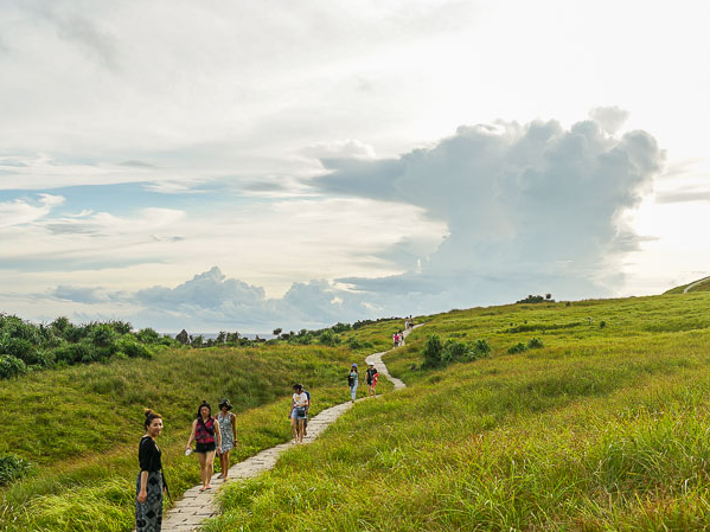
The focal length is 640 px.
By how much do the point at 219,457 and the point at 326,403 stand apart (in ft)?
48.2

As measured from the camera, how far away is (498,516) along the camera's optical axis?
665 centimetres

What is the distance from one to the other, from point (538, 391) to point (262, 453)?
28.3 feet

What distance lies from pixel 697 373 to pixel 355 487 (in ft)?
36.2

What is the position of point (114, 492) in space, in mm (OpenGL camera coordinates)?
(-4741, -4676, -13881)

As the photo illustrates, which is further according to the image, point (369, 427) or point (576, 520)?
point (369, 427)

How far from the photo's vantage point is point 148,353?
46.6 metres

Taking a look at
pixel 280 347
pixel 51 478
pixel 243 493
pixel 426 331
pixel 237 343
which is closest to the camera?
pixel 243 493

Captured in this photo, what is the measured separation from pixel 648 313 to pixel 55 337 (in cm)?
4796

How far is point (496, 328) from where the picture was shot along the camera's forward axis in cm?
6397

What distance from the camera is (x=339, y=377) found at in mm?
43290

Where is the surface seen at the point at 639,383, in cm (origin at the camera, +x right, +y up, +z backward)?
(831, -346, -1743)

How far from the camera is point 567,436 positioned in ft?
29.8

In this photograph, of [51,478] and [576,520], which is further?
[51,478]

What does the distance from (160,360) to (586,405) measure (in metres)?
33.4

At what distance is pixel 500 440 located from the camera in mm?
10093

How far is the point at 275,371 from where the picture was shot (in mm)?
42652

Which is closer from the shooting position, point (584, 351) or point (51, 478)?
point (51, 478)

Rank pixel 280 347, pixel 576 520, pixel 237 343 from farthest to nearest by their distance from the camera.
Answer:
pixel 237 343
pixel 280 347
pixel 576 520

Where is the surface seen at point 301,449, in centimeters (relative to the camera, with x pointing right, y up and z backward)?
(-129, -491, -1718)

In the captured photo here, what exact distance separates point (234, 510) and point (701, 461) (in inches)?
331

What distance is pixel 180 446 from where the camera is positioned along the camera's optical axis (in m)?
23.5

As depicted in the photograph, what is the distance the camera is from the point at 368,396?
32727 mm
